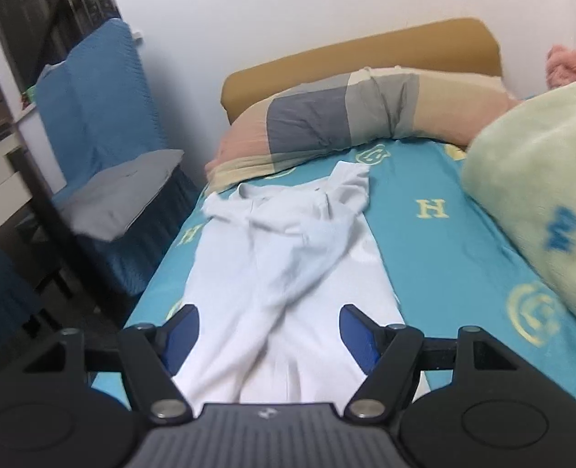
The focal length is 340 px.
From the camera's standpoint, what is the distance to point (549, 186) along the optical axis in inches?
10.64

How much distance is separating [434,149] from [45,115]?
1541 mm

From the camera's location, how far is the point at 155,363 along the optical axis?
7.2 centimetres

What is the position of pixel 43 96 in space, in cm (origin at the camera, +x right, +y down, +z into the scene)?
(-108.4, -61.7, 113.0)

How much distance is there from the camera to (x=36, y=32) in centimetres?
110.4

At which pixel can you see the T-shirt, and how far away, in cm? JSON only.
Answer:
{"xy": [285, 267], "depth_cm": 37.2}

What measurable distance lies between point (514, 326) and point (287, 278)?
0.246 metres

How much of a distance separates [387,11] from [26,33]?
1.706 m

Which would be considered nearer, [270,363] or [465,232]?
[270,363]

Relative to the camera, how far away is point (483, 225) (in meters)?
0.383

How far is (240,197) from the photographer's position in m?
0.581

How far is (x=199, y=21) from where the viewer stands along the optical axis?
952 mm

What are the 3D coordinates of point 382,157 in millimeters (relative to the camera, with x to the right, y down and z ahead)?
(172, -137, 588)

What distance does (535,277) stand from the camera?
297mm

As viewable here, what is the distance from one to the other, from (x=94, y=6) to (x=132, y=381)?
1634 mm

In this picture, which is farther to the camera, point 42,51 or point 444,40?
point 42,51

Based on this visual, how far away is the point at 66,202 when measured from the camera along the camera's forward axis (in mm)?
875

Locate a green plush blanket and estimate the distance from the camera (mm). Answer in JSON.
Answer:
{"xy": [559, 203], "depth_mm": 261}

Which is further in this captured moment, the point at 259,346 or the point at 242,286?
the point at 242,286
